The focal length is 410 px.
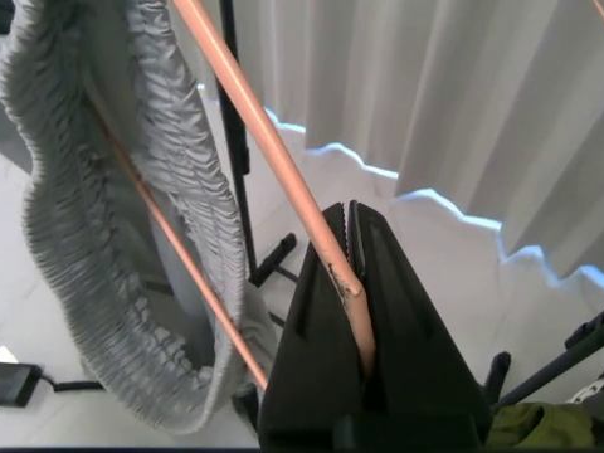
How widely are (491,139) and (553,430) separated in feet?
2.882

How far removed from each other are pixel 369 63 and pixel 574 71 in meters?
0.593

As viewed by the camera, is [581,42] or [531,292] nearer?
[581,42]

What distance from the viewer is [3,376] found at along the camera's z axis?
40.29 inches

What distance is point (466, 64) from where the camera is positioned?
1.108 metres

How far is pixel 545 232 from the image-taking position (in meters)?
1.245

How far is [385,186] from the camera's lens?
153.6 cm

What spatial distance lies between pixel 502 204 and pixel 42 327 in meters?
1.457

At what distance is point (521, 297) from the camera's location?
1244 mm

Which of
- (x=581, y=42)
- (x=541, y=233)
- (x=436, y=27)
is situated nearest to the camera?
(x=581, y=42)

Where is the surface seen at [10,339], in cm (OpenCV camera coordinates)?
(-80.1, 31.0, 112.7)

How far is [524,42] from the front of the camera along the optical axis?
0.981 meters

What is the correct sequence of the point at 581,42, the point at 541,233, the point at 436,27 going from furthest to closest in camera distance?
the point at 541,233 > the point at 436,27 > the point at 581,42

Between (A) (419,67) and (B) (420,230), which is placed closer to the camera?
(A) (419,67)

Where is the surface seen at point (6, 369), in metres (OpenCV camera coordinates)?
(-0.746, 0.362, 1.036)

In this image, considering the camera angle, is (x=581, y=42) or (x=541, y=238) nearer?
(x=581, y=42)

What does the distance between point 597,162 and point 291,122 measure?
111.2cm

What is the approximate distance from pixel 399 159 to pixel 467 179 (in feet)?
0.852

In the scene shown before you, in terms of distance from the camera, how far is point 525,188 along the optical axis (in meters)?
1.229

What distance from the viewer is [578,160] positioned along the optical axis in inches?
40.69

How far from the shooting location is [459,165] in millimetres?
1341

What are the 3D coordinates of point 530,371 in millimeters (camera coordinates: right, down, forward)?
(629, 401, 1091)

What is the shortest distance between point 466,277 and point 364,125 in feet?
2.131
